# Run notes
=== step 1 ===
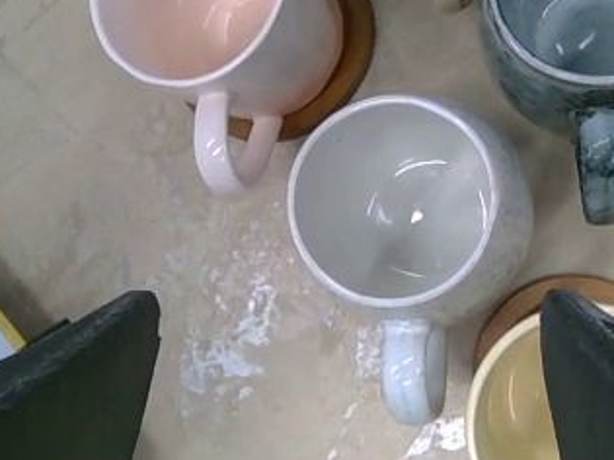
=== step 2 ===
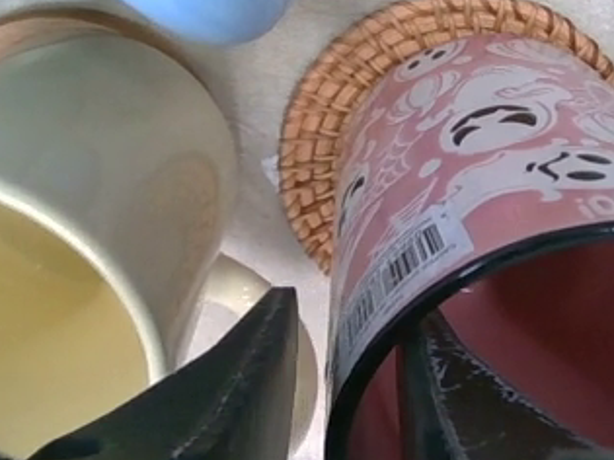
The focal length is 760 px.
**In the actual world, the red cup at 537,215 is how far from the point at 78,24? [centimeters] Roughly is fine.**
15 cm

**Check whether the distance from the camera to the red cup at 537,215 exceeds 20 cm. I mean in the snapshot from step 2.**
no

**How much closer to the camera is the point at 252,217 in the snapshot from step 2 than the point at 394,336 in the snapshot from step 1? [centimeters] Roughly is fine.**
4 cm

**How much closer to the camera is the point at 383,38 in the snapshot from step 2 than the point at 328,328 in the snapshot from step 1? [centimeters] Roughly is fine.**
16 cm

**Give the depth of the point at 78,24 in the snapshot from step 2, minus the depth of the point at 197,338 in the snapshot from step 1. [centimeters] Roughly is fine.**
-18 cm

